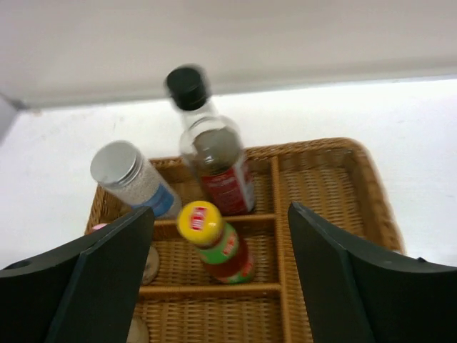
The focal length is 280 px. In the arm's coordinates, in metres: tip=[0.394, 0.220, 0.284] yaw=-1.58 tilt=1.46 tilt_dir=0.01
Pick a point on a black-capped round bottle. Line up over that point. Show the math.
Black-capped round bottle: at (210, 144)
Going straight down, the gripper lands at: (266, 289)
Error right in the picture ≈ -0.027 m
Error up in the picture ≈ 0.101 m
Picture right, in the arm's axes = (cos(yaw), sin(yaw)) = (cos(-1.58), sin(-1.58)) = (-0.009, -1.000)
Picture up, in the arm's axes = (-sin(yaw), cos(yaw)) = (1.000, -0.009)
Move = error right · picture right + error up · picture up = -0.027 · (-0.009, -1.000) + 0.101 · (1.000, -0.009) = (0.101, 0.026) m
New position = tip + move = (0.394, 0.220) + (0.101, 0.026) = (0.495, 0.246) m
Length of the move = √(0.101² + 0.026²) = 0.104 m
Lined up to begin with (within 0.02 m)? 0.104 ≥ 0.02, so no
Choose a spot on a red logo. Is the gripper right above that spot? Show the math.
Red logo: at (198, 214)
Going straight down, the gripper lands at: (266, 289)
Error right in the picture ≈ -0.034 m
Error up in the picture ≈ 0.030 m
Picture right, in the arm's axes = (cos(yaw), sin(yaw)) = (cos(-1.58), sin(-1.58)) = (-0.009, -1.000)
Picture up, in the arm's axes = (-sin(yaw), cos(yaw)) = (1.000, -0.009)
Move = error right · picture right + error up · picture up = -0.034 · (-0.009, -1.000) + 0.030 · (1.000, -0.009) = (0.030, 0.034) m
New position = tip + move = (0.394, 0.220) + (0.030, 0.034) = (0.424, 0.254) m
Length of the move = √(0.030² + 0.034²) = 0.045 m
Lined up (within 0.02 m)? 0.045 ≥ 0.02, so no
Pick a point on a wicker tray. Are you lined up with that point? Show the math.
Wicker tray: at (327, 174)
Going straight down, the gripper lands at: (266, 289)
Error right in the picture ≈ 0.099 m
Error up in the picture ≈ 0.165 m
Picture right, in the arm's axes = (cos(yaw), sin(yaw)) = (cos(-1.58), sin(-1.58)) = (-0.009, -1.000)
Picture up, in the arm's axes = (-sin(yaw), cos(yaw)) = (1.000, -0.009)
Move = error right · picture right + error up · picture up = 0.099 · (-0.009, -1.000) + 0.165 · (1.000, -0.009) = (0.164, -0.100) m
New position = tip + move = (0.394, 0.220) + (0.164, -0.100) = (0.558, 0.120) m
Length of the move = √(0.164² + (-0.100)²) = 0.192 m
Lined up (within 0.02 m)? 0.192 ≥ 0.02, so no
